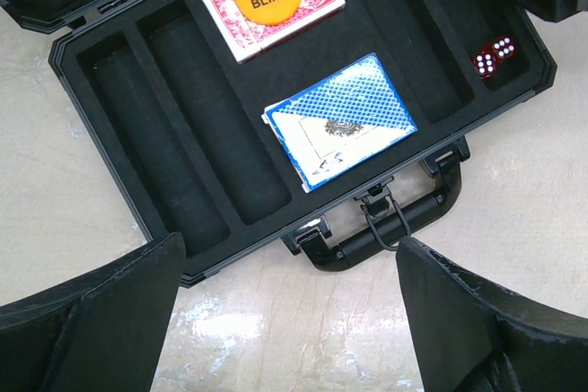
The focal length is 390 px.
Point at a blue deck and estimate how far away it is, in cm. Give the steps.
Pixel: (341, 120)
Edges: (285, 152), (395, 89)
Span in pixels = √((395 − 285)² + (152 − 89)²) = 127 px
Physical span ≈ 9.1 cm
Distance = focal length × physical span ÷ span in pixels = 390 × 9.1 ÷ 127 = 27.9 cm
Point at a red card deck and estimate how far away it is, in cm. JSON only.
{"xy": [232, 17], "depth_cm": 28.1}
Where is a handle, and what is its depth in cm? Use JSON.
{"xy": [391, 229], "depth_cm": 31.8}
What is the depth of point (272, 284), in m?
0.338
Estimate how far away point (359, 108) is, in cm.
27.9
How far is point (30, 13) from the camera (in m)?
0.277
